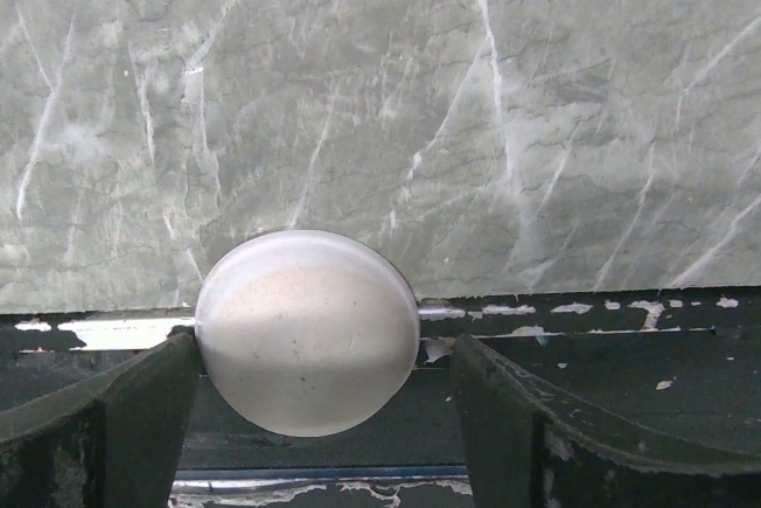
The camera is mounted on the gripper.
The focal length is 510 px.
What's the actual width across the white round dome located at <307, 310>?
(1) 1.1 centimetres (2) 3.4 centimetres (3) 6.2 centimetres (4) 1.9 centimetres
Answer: 3
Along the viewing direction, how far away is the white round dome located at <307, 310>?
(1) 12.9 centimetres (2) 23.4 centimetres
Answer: 1
